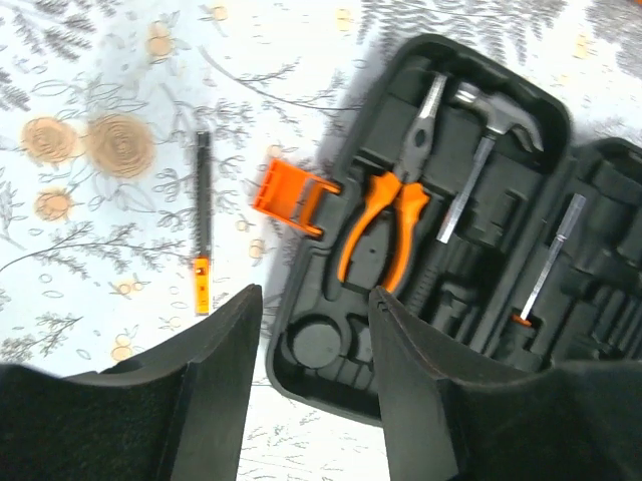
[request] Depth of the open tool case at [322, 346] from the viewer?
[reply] 0.269 meters.
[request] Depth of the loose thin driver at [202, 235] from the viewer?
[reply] 0.258 meters.
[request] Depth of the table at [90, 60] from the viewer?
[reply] 0.229 meters.
